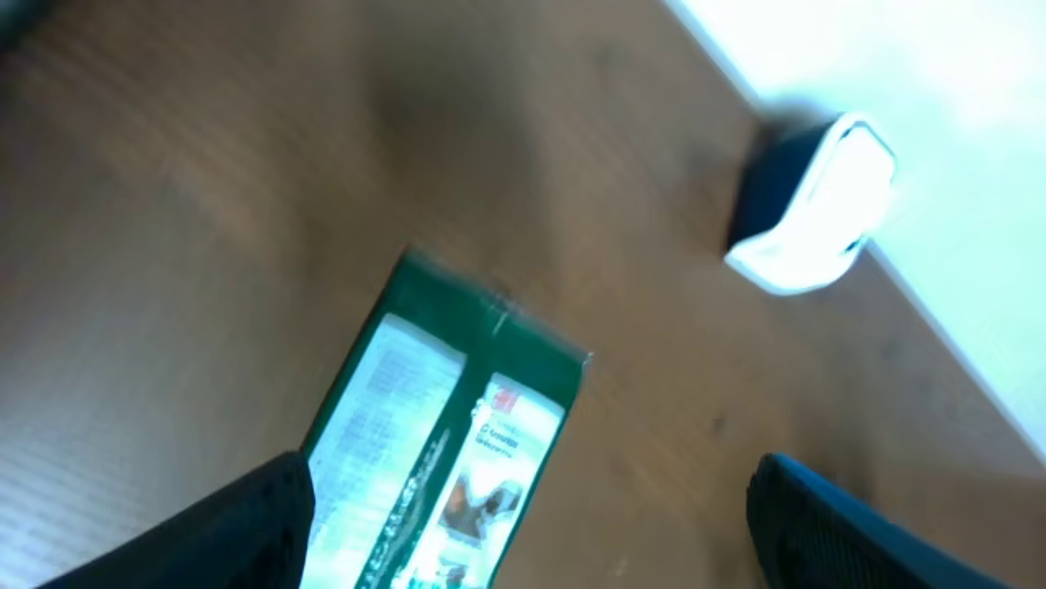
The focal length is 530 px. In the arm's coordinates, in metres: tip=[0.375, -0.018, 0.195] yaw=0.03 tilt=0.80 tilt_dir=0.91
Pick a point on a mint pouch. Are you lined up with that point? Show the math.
Mint pouch: at (433, 432)
Spot straight below the gripper: (302, 404)
Gap right in the image ≈ 0.064 m
Gap up in the image ≈ -0.016 m
Image right, in the arm's axes = (cos(yaw), sin(yaw)) = (cos(0.03), sin(0.03)) = (1.000, 0.030)
Image up, in the arm's axes = (-sin(yaw), cos(yaw)) = (-0.030, 1.000)
Move = gap right · image right + gap up · image up = 0.064 · (1.000, 0.030) + (-0.016) · (-0.030, 1.000) = (0.064, -0.014) m
Target = tip + move = (0.375, -0.018) + (0.064, -0.014) = (0.439, -0.032) m
Length of the move = √(0.064² + (-0.014)²) = 0.066 m
Lined up (within 0.02 m)? 0.066 ≥ 0.02, so no
